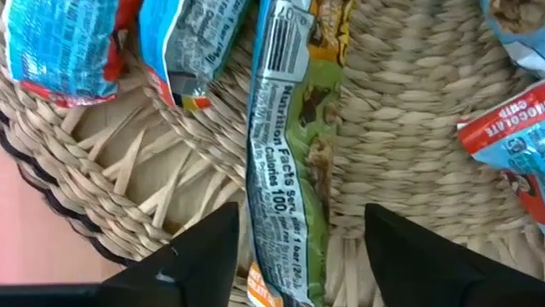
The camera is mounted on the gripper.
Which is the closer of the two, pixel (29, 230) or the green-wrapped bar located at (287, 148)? Should be the green-wrapped bar located at (287, 148).
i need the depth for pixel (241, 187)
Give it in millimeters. Estimated at 121 mm.
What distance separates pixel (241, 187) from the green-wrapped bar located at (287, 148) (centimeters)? Best guess: 3.6 cm.
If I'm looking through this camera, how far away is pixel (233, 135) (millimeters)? I'd say 117 mm.
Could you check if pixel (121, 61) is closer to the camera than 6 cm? No
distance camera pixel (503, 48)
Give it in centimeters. Maybe 10.8 cm.
